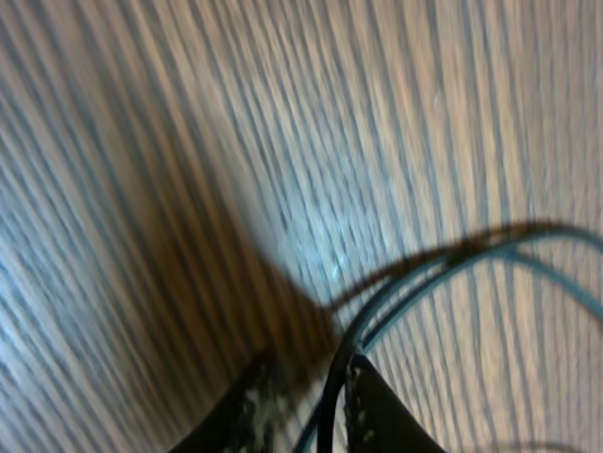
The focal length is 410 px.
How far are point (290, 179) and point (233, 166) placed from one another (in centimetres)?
1.2

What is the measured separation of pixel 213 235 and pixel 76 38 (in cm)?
4.1

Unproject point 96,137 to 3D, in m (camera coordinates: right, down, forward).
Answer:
(-0.036, -0.016, 0.073)

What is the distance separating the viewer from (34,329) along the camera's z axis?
78mm

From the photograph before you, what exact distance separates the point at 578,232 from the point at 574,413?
0.241 ft

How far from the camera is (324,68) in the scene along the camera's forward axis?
0.082 meters

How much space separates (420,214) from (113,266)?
6.8 centimetres

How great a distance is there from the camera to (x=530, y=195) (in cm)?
10.9

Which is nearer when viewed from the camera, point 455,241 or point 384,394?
point 384,394

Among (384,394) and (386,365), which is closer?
(384,394)

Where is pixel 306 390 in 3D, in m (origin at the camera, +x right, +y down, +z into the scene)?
(0.001, 0.041, 0.103)

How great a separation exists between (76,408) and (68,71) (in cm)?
6.5

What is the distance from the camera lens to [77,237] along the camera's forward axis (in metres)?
0.076

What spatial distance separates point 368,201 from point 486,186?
34 millimetres

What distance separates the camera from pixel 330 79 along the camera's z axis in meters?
0.083

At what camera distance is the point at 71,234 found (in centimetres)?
7.6

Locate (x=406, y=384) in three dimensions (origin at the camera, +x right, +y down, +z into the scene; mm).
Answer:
(29, 44, 113)

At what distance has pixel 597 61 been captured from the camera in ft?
0.339

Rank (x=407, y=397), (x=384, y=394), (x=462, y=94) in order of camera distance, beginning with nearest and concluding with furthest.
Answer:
(x=384, y=394), (x=462, y=94), (x=407, y=397)

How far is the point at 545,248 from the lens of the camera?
0.381 ft

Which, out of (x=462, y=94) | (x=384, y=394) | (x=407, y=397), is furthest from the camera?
(x=407, y=397)

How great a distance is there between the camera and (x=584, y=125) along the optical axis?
108 millimetres
